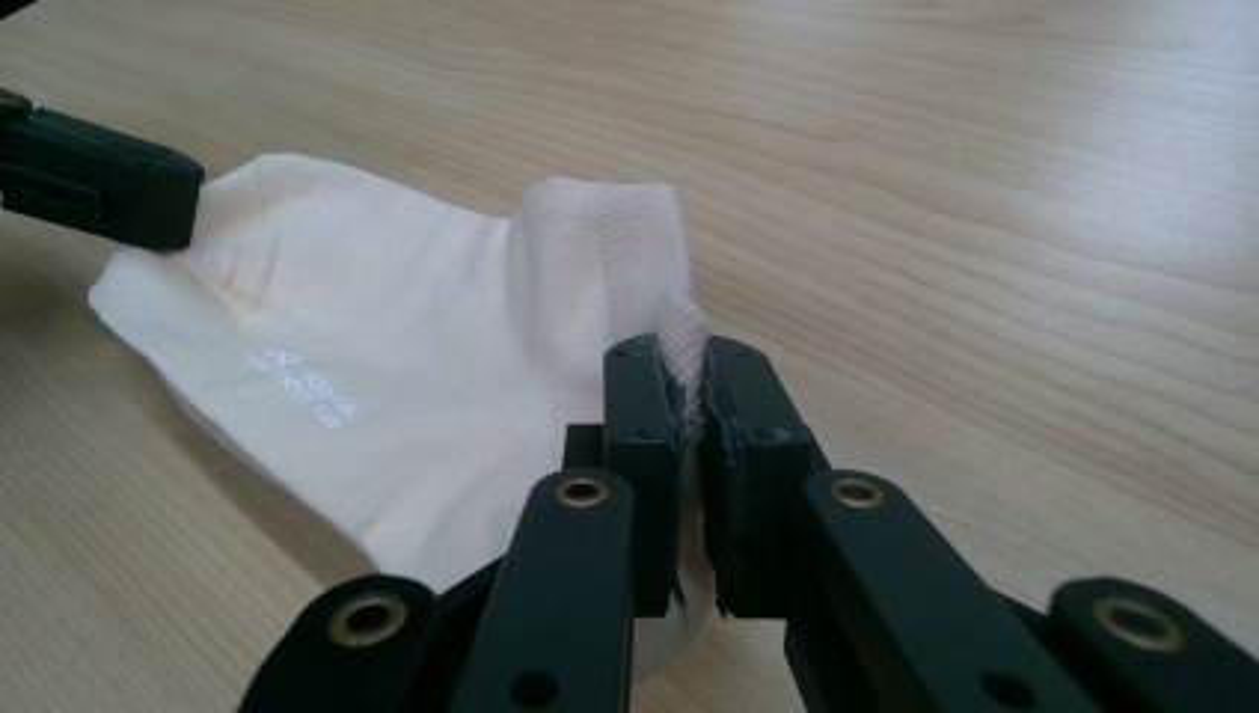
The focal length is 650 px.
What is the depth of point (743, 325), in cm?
17.5
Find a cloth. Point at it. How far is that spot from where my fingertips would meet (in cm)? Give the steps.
Where the fingertips would meet: pixel (679, 393), depth ≈ 11.2 cm
Cloth: pixel (372, 328), depth ≈ 16.3 cm
Forward = object depth - fingertip depth = 16.3 - 11.2 = 5.1 cm
Right of the fingertips ≈ -7.3 cm
Down from the fingertips ≈ -1.3 cm
Straight-line distance = √(forward² + right² + down²) = √(5.1² + (-7.3)² + (-1.3)²) = 9.0 cm
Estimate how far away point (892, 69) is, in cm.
23.2
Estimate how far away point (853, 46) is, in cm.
24.3
